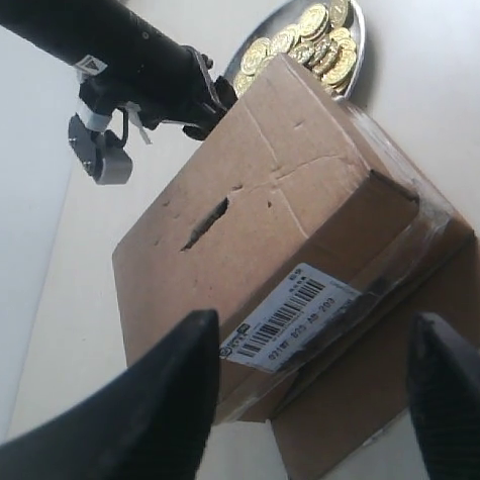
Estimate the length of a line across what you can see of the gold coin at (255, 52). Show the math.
Physical size ~ 4.3 cm
Endpoints: (243, 73), (265, 38)
Size in pixels = sqrt((265 - 243)**2 + (73 - 38)**2) = 41 px
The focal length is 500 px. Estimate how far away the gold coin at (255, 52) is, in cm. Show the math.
Depth = focal length * physical size / size in pixels = 500 * 4.3 / 41 = 52.4 cm
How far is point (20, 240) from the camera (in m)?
0.70
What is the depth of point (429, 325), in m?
0.11
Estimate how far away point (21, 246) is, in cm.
69.9
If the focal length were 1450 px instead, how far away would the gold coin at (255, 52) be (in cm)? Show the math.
Depth = focal length * physical size / size in pixels = 1450 * 4.3 / 41 = 152.1 cm
